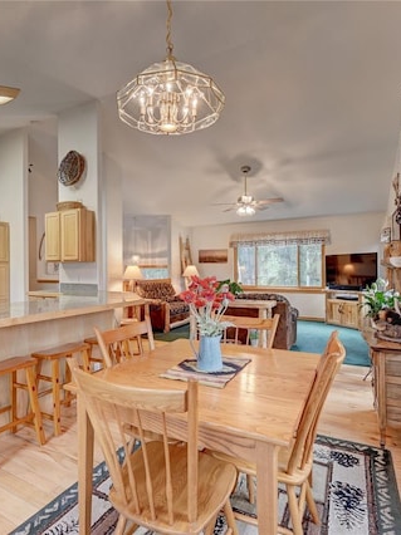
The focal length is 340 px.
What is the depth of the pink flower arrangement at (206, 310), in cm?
170.0
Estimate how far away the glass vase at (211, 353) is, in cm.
172.2
